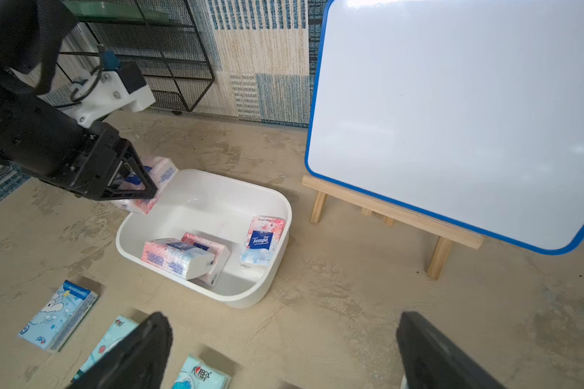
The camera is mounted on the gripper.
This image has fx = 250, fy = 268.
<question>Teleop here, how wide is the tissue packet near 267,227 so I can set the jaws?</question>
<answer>50mm</answer>
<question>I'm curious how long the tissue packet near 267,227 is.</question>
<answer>78mm</answer>
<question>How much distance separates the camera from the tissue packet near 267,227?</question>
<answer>380mm</answer>
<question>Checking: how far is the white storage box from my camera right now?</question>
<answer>458mm</answer>
